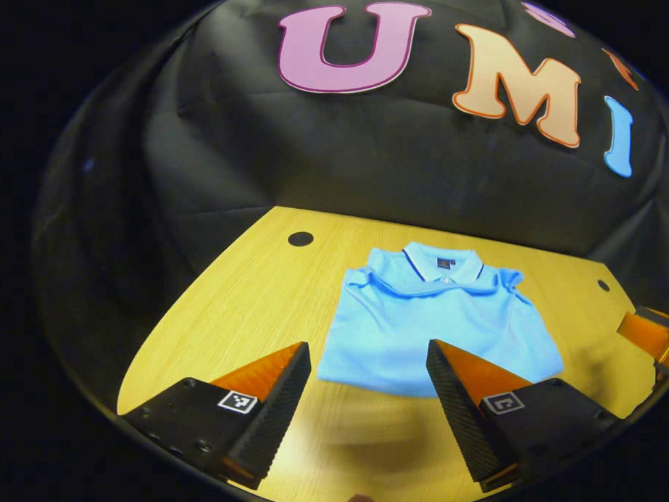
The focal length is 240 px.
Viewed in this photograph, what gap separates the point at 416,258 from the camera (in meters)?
0.40

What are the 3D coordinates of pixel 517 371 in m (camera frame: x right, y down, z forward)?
(0.229, 0.183, 0.190)

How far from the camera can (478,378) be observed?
0.261 feet

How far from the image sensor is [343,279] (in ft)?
1.23

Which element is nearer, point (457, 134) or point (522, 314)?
point (522, 314)

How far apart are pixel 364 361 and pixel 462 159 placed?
445 millimetres

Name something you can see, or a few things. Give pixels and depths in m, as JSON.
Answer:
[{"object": "table", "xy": [227, 305], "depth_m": 0.323}]

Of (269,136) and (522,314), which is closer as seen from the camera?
(522,314)

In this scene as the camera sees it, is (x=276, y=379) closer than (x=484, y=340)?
Yes

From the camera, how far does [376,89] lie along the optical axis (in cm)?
34.2

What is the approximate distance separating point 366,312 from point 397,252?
0.529 feet

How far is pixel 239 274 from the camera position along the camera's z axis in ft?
1.25

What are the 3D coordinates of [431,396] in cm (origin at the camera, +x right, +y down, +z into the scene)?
(10.1, 18.9, 19.7)

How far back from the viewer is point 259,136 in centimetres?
46.9

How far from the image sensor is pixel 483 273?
0.36 m

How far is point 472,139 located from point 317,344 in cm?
48.8

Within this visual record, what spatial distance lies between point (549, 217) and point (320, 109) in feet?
1.98

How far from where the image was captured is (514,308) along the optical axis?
28.6 cm
